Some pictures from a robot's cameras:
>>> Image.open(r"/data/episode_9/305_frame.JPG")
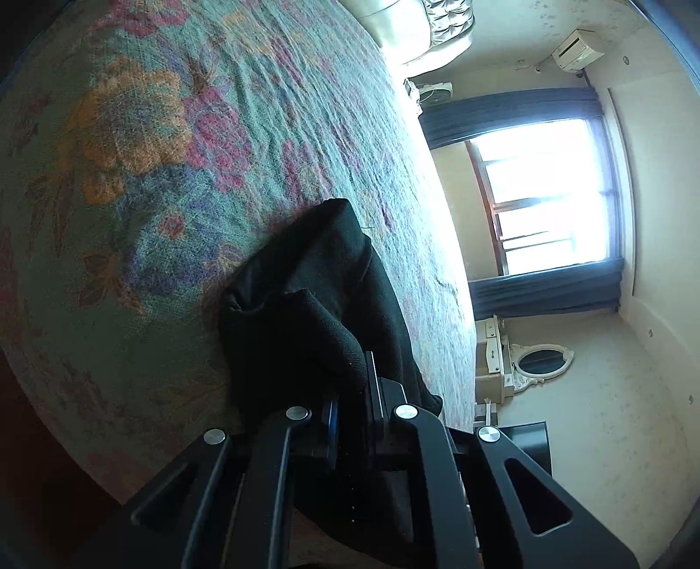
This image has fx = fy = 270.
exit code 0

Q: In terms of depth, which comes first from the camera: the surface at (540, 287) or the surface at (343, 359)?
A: surface at (343, 359)
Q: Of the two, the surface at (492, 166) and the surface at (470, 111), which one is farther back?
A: surface at (492, 166)
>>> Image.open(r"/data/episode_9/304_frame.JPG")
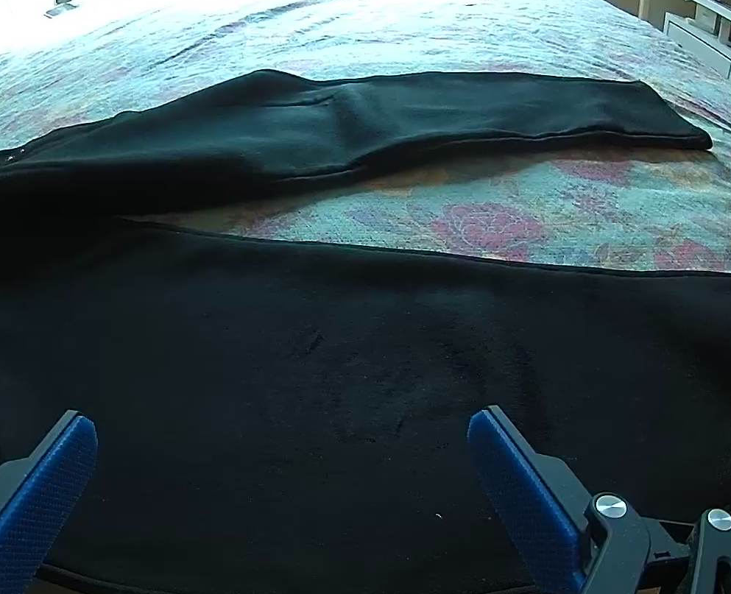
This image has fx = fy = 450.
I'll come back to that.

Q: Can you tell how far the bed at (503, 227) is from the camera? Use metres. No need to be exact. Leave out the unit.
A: 0.3
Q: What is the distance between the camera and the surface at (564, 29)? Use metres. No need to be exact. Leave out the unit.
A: 0.6
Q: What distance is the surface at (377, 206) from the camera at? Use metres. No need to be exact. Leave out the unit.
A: 0.3
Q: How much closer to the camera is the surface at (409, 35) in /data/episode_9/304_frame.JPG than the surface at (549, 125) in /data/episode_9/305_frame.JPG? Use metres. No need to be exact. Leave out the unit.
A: 1.4
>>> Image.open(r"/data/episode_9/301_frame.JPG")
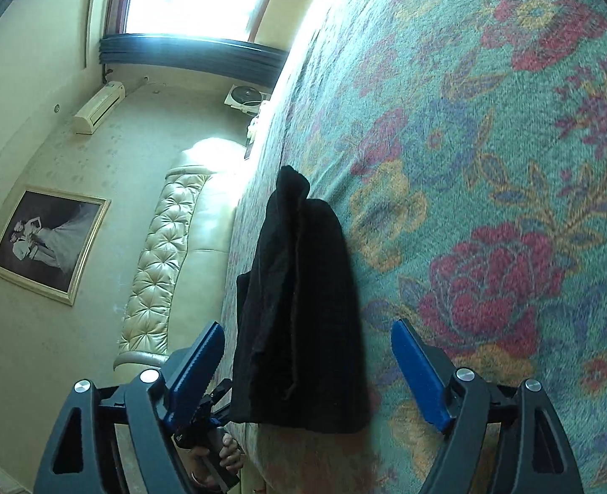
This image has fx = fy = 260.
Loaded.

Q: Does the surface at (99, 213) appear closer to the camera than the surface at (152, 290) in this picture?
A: no
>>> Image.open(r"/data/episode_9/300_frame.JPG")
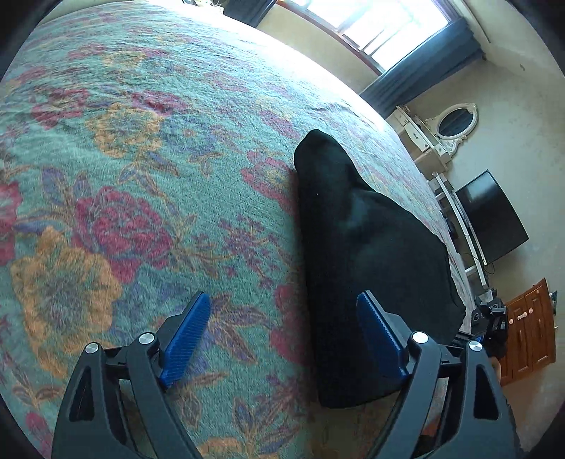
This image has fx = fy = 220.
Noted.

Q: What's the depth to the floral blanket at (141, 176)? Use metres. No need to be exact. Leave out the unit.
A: 0.1
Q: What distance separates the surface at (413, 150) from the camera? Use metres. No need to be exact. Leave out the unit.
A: 2.0
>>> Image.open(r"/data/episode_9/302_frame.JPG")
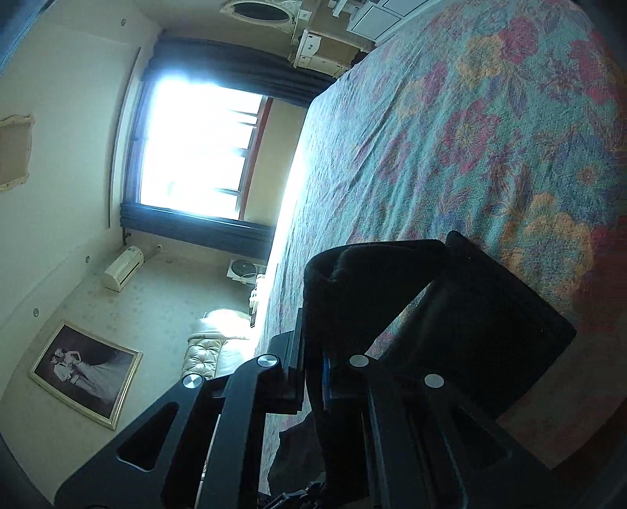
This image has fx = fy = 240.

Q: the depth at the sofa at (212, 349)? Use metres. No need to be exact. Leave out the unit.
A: 1.7
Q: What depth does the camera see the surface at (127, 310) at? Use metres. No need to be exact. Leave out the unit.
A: 2.0
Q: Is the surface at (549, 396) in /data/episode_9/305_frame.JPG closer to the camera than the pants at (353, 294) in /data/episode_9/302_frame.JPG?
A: no
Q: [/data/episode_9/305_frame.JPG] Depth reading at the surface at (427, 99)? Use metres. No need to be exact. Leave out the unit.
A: 1.9
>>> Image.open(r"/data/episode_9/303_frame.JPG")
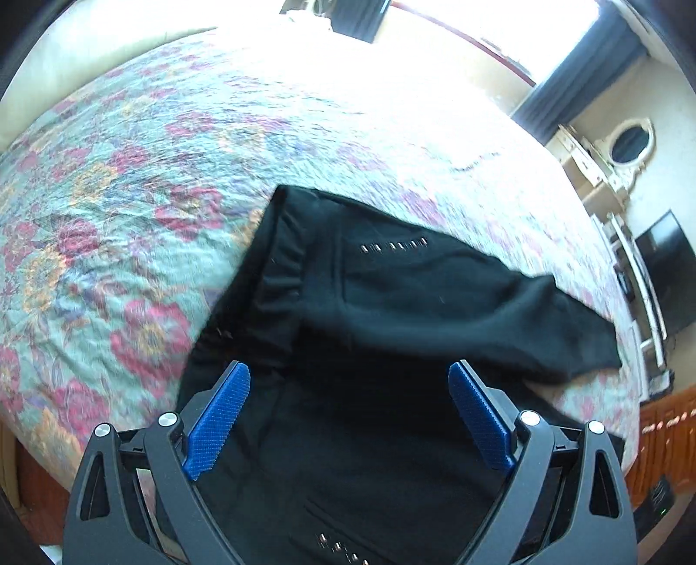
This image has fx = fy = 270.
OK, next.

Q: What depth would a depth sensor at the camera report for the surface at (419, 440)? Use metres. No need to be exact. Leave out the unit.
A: 0.2
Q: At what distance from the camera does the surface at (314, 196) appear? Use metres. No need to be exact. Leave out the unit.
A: 0.3
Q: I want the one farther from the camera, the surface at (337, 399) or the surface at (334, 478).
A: surface at (337, 399)
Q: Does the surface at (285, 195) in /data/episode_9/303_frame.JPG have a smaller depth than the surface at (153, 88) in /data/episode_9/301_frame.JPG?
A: yes
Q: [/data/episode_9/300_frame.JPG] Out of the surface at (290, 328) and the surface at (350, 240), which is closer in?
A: surface at (290, 328)
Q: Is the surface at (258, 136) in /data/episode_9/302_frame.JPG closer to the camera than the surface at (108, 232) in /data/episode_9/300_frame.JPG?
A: no
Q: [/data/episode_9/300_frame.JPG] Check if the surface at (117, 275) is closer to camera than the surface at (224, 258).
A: yes
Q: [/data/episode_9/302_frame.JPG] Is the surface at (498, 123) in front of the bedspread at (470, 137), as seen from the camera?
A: yes
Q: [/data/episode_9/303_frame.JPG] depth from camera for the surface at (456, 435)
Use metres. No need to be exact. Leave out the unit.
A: 0.2
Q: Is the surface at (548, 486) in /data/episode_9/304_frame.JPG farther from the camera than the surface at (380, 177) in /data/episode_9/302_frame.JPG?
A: no
